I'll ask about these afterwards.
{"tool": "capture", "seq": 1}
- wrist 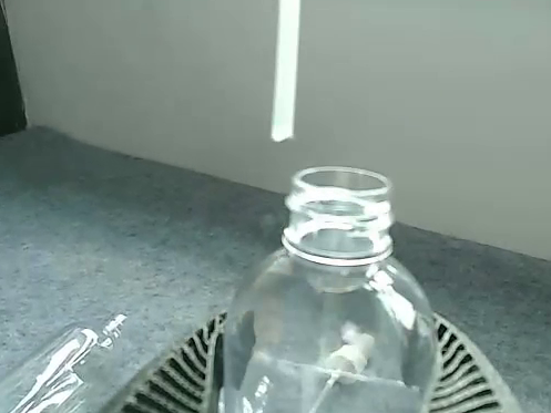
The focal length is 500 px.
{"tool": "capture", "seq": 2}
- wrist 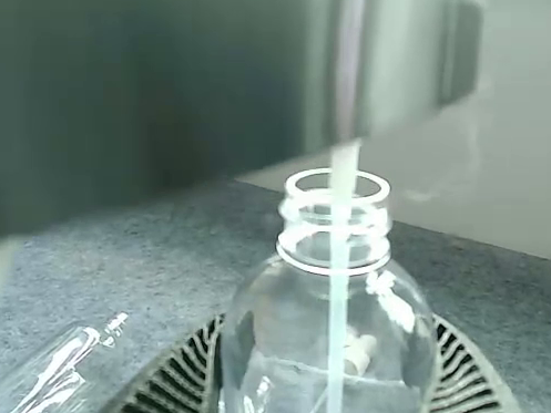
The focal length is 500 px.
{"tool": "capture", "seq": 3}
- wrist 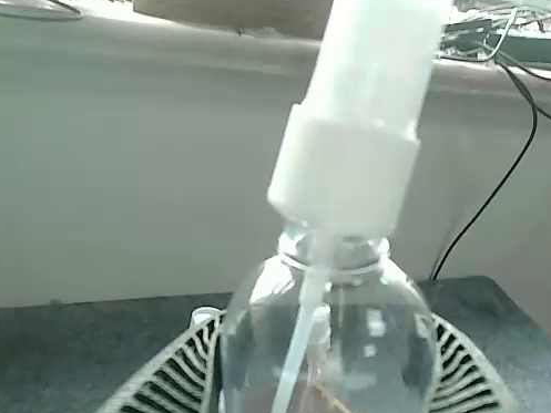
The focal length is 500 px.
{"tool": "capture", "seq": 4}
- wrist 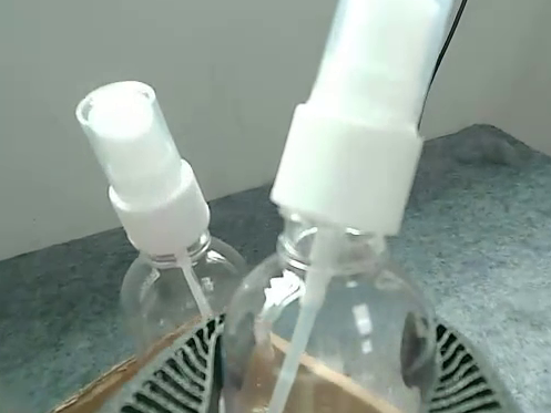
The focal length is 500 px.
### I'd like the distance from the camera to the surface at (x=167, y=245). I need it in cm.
13.6

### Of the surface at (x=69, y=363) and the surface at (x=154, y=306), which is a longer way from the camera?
surface at (x=69, y=363)

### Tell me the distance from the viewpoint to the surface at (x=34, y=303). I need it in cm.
29.9

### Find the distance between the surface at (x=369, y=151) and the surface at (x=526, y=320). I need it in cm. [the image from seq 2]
21.6

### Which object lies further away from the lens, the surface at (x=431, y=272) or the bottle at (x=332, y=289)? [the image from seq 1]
surface at (x=431, y=272)

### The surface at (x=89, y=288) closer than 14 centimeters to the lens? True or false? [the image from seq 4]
False

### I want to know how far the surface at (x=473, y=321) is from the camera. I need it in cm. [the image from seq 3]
53.1

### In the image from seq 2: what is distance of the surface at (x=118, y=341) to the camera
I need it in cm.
33.1

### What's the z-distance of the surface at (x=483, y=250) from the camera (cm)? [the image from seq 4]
29.9

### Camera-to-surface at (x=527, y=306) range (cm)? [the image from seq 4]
25.3

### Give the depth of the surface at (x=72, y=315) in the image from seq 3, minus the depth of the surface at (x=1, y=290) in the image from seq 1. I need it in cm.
8.6

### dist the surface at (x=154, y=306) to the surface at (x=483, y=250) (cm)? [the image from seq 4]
22.2

